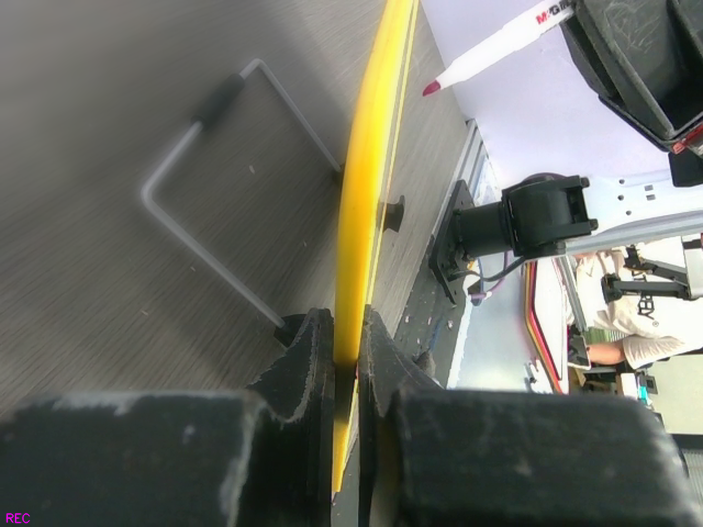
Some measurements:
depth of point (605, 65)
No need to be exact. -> Approximately 6 in.
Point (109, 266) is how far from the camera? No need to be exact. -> Approximately 7 in.
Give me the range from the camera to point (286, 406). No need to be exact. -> Approximately 3 in.
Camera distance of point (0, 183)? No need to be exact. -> Approximately 6 in.
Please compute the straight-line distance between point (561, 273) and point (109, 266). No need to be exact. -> Approximately 46 in.
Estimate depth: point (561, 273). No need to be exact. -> Approximately 45 in.
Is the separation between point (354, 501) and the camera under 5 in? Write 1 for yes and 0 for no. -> 0
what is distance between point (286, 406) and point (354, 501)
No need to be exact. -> Approximately 10 in.
